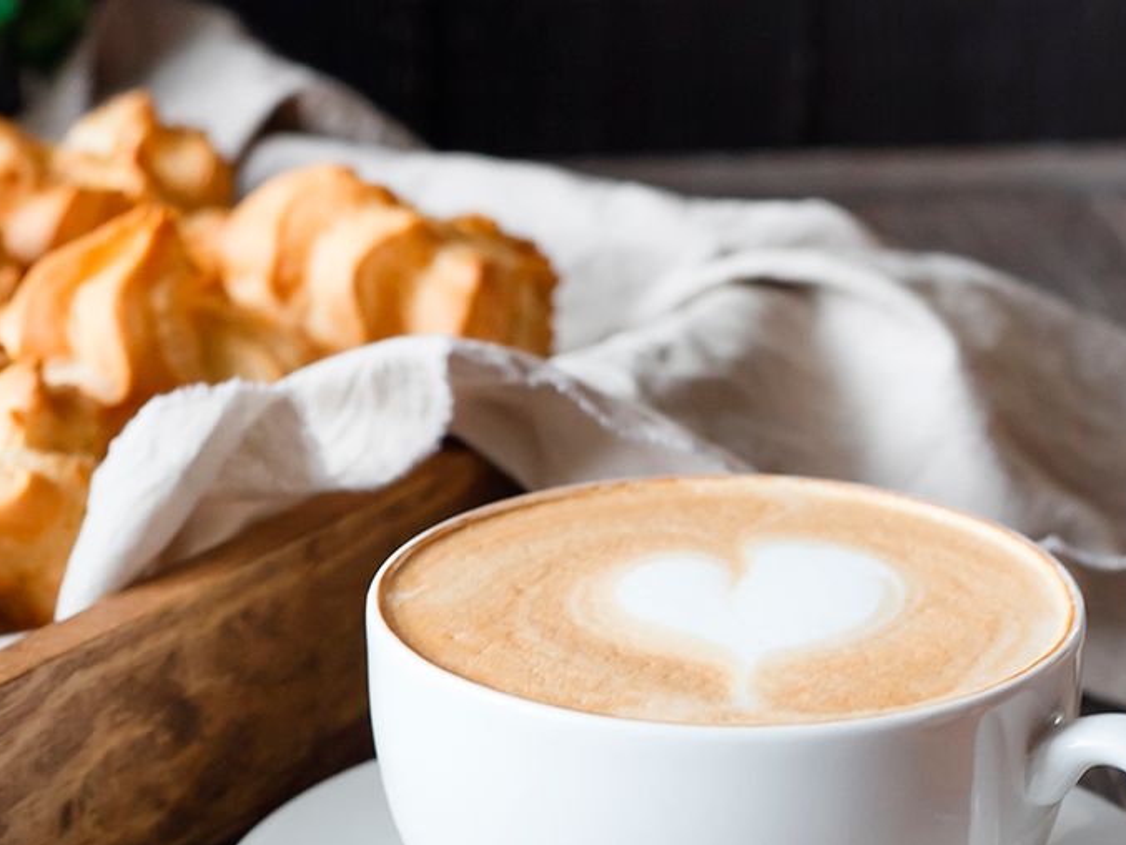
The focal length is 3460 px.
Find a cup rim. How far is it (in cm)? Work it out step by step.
Position in the image: (819, 726)
Edge pixels: (366, 607), (1080, 632)
Size in pixels = sqrt((1080 - 366)^2 + (632 - 607)^2) = 714 px
Real size: about 10.2 cm
Depth = focal length * real size / size in pixels = 3460 * 10.2 / 714 = 49.4 cm
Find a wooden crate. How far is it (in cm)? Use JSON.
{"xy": [42, 779], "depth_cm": 56.7}
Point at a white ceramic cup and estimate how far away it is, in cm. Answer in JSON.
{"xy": [757, 842], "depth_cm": 49.4}
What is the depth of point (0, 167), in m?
0.78
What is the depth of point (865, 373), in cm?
73.9
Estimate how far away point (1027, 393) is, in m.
0.76
